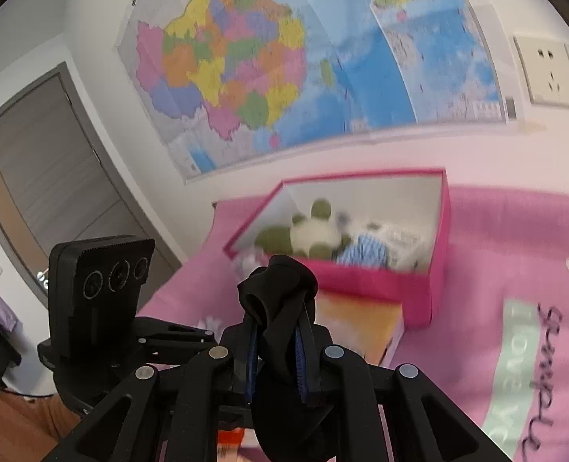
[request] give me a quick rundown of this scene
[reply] A black gripper reaches in from the bottom of the frame toward a pink surface with an open box on it. The box holds a few soft-looking items, and a colourful map hangs on the white wall behind it. A grey door is off to the left.
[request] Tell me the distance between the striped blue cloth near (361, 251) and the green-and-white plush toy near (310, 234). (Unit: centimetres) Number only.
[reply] 7.0
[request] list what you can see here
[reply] I can see a black gripper, an open pink box with soft items in it, a pink surface, a colourful wall map, a grey door and a white wall plate.
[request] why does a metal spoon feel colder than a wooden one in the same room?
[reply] Metal conducts heat away from your hand faster than wood does, so it feels colder even at the same temperature.
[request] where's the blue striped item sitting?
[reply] It's inside the open pink box, to the right of a pale green and white soft-looking item.
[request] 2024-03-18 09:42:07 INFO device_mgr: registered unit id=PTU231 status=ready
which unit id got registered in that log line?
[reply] PTU231
